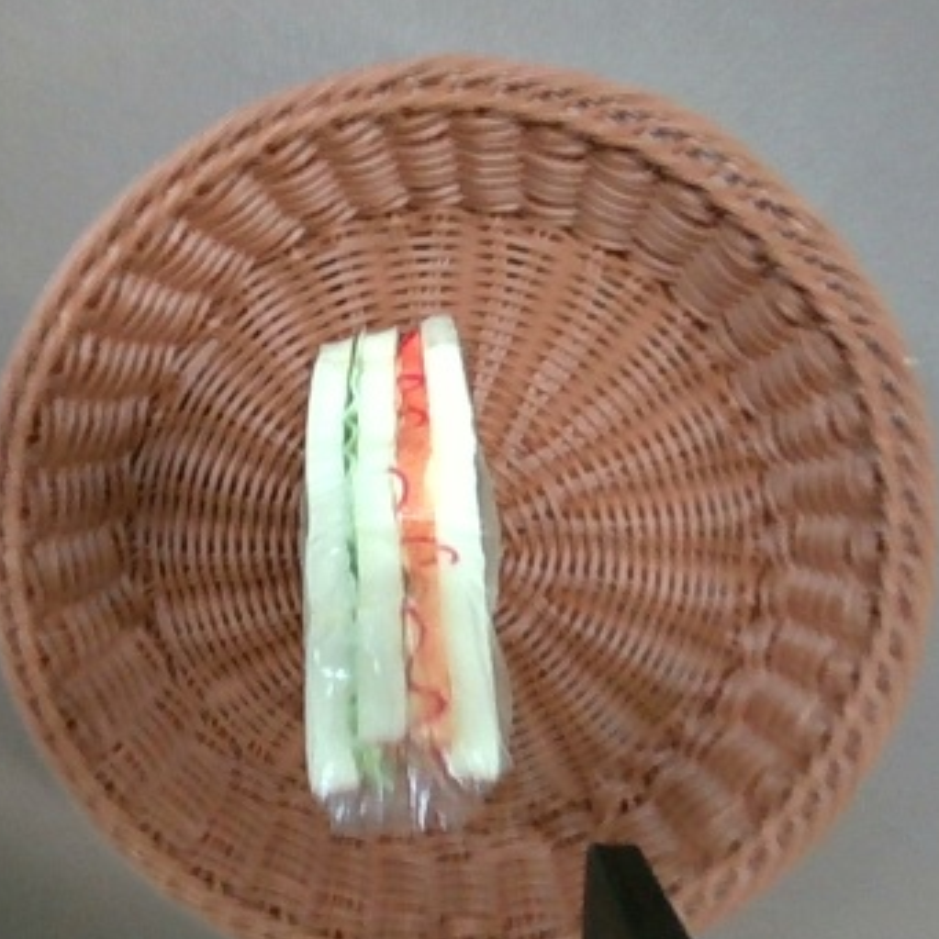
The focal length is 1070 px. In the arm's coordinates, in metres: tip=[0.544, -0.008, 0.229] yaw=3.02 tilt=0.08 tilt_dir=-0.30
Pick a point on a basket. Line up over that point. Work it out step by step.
Basket: at (703, 433)
Where the gripper would land: (347, 652)
Error right in the image: about 0.110 m
Error up in the image: about 0.050 m
Image right, in the arm's axes = (cos(yaw), sin(yaw)) = (cos(3.02), sin(3.02)) = (-0.993, 0.121)
Image up, in the arm's axes = (-sin(yaw), cos(yaw)) = (-0.121, -0.993)
Move = error right * image right + error up * image up = 0.110 * (-0.993, 0.121) + 0.050 * (-0.121, -0.993) = (-0.115, -0.036) m
New position = tip + move = (0.544, -0.008) + (-0.115, -0.036) = (0.429, -0.044) m
Length of the move = sqrt((-0.115)^2 + (-0.036)^2) = 0.121 m
Lined up before moving (within 0.02 m)? 0.121 >= 0.02, so no
